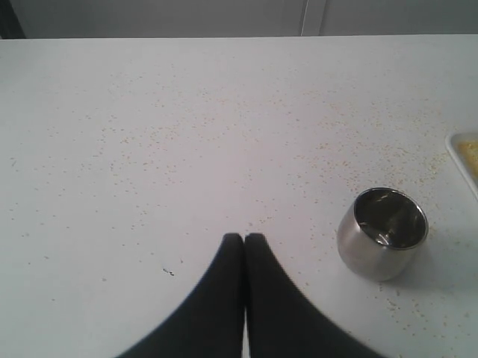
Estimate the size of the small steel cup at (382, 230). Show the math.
Actual size ≈ 9.1 cm
Opposite edges: (353, 271), (407, 196)
Apparent size = √((407 − 353)² + (271 − 196)²) = 92 px
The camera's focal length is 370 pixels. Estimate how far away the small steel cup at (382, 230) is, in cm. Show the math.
Depth = focal length × actual size ÷ apparent size = 370 × 9.1 ÷ 92 = 36.6 cm
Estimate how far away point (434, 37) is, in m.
0.685
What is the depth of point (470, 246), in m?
0.401
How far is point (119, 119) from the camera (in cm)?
52.2
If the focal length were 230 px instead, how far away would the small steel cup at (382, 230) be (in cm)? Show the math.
Depth = focal length × actual size ÷ apparent size = 230 × 9.1 ÷ 92 = 22.8 cm
